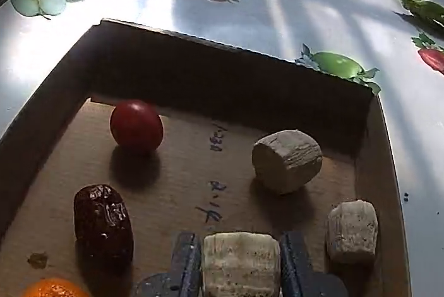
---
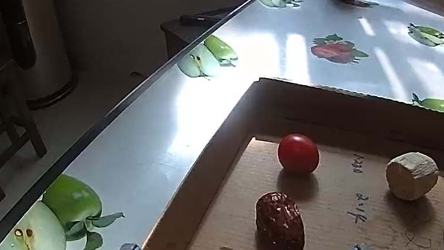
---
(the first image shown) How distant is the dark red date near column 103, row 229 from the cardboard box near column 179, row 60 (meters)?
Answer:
0.135
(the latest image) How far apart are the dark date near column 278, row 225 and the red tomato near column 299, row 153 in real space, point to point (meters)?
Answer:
0.067
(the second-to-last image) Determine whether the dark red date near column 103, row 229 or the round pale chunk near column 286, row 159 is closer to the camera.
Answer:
dark red date
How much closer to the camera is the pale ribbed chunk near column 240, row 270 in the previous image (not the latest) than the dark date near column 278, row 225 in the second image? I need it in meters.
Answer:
0.107
